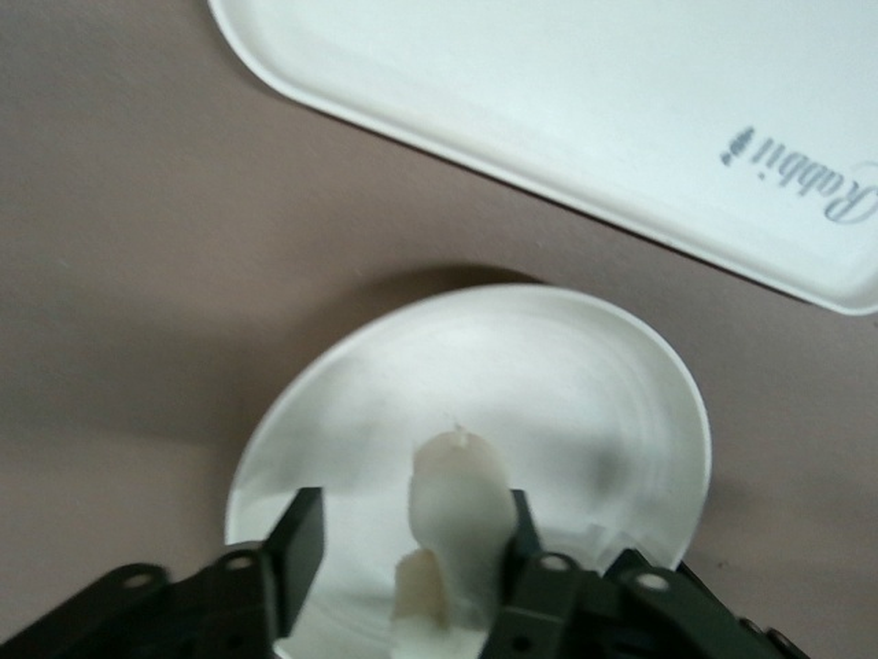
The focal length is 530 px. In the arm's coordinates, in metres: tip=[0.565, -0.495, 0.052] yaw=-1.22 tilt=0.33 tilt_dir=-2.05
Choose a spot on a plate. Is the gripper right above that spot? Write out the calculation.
Plate: at (590, 405)
Going straight down, the gripper lands at: (409, 536)
Gap right in the picture ≈ 0.086 m
Gap up in the picture ≈ 0.010 m
Picture right, in the arm's axes = (cos(yaw), sin(yaw)) = (cos(-1.22), sin(-1.22)) = (0.344, -0.939)
Picture up, in the arm's axes = (-sin(yaw), cos(yaw)) = (0.939, 0.344)
Move = gap right × picture right + gap up × picture up = 0.086 × (0.344, -0.939) + 0.010 × (0.939, 0.344) = (0.039, -0.077) m
New position = tip + move = (0.565, -0.495) + (0.039, -0.077) = (0.604, -0.572) m
Distance to move = √(0.039² + (-0.077)²) = 0.086 m
Lined up (within 0.02 m)? 0.086 ≥ 0.02, so no
